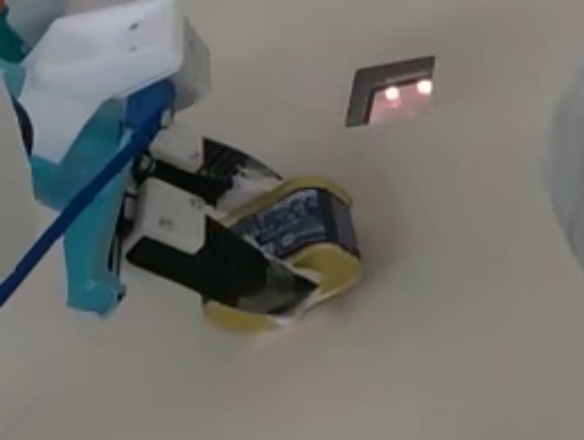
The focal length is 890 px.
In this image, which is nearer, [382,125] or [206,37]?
[382,125]

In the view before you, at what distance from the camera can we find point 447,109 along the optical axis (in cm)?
57.4

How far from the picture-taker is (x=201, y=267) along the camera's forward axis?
1.461 ft

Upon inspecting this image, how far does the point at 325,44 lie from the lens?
66.5 cm

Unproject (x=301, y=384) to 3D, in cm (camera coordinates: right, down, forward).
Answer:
(0.6, 9.5, 53.1)

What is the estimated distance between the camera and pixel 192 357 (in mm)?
582

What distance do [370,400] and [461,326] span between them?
0.07 metres

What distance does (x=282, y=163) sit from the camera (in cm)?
62.6

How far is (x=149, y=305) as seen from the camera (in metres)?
0.62

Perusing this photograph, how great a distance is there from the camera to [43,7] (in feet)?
3.42

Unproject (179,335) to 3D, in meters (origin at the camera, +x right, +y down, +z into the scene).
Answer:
(-0.073, 0.074, 0.597)

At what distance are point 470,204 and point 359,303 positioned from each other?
8.9 cm

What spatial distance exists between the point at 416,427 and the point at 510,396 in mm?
54

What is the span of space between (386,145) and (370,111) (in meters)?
0.03

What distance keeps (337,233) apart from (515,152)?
0.12m

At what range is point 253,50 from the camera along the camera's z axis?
0.71 meters

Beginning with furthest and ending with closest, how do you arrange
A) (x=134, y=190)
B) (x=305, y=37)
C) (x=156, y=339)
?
(x=305, y=37), (x=156, y=339), (x=134, y=190)

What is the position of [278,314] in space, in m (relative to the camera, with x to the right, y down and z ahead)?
(-0.007, 0.052, 0.508)

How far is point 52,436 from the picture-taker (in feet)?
2.00

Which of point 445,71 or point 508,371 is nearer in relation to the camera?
point 508,371

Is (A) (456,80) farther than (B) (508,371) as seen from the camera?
Yes

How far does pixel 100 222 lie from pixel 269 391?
17.6cm

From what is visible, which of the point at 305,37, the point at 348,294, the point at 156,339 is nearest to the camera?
the point at 348,294
